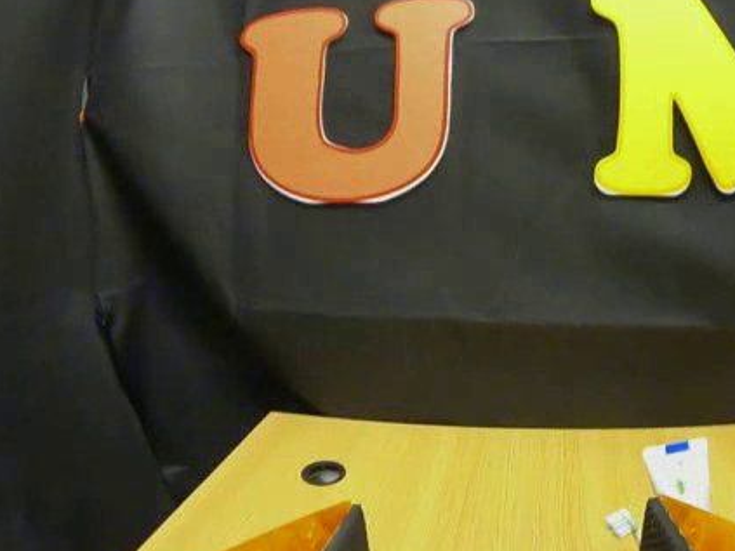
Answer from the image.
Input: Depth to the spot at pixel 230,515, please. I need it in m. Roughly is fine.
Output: 0.54
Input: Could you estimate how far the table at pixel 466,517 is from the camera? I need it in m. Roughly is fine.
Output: 0.52
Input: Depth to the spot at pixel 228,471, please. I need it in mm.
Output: 631
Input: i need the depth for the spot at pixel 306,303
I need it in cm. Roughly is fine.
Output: 71
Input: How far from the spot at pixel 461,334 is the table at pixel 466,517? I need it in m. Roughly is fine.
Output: 0.25
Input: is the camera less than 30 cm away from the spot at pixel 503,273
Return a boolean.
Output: False
